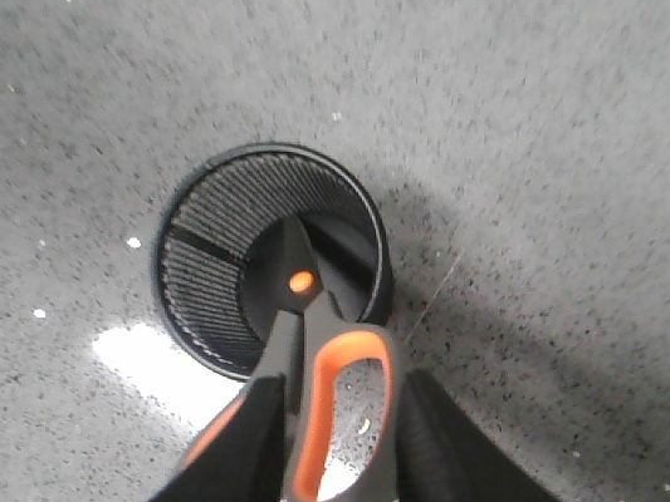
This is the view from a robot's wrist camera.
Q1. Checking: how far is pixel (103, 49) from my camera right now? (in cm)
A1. Around 36.1 centimeters.

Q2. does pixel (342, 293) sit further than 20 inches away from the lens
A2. no

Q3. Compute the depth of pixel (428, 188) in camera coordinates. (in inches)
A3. Roughly 12.6 inches from the viewpoint.

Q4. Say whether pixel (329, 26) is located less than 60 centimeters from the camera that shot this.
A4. yes

